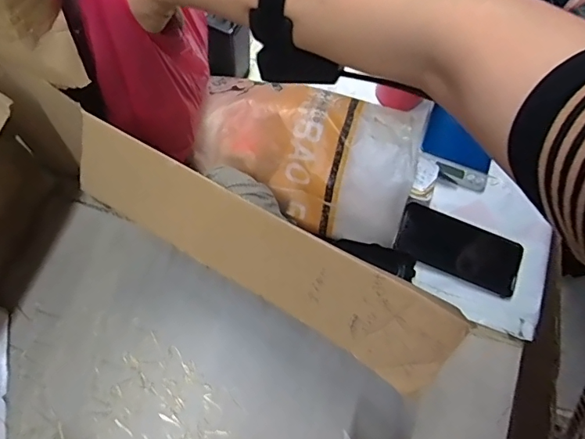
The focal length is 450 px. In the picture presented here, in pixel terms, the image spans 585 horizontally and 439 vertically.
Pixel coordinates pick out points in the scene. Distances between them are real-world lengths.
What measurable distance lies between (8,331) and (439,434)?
568 mm

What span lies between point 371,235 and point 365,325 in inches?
8.75

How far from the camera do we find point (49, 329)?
57.0 centimetres

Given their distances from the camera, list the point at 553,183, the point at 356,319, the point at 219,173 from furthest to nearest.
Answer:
the point at 219,173 → the point at 356,319 → the point at 553,183

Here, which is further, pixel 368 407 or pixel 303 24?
pixel 368 407

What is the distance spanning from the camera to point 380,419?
1.879ft

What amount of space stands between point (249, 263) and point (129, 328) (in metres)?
0.267

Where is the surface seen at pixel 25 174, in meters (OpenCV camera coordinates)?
(-0.360, -0.060, 0.580)

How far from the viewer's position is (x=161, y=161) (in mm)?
375

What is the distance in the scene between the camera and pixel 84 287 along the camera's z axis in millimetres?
585

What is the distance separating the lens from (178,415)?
0.551 metres

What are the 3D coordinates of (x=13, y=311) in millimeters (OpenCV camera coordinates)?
(-373, 122, 574)

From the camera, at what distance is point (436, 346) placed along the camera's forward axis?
366 mm

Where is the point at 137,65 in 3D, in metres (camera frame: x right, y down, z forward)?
(-0.141, -0.140, 0.399)

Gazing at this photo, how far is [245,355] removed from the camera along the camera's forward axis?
57.7cm

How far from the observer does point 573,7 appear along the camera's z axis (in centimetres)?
70.4

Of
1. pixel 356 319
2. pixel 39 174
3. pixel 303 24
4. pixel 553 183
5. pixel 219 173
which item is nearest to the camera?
pixel 553 183

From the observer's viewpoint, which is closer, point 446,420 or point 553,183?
point 553,183

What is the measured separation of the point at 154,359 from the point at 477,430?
0.413m

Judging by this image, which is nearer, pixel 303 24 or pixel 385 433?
pixel 303 24

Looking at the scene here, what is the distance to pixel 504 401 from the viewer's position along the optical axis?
0.593m

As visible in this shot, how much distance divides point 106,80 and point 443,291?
1.580ft

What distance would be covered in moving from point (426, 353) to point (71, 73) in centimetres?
37.9
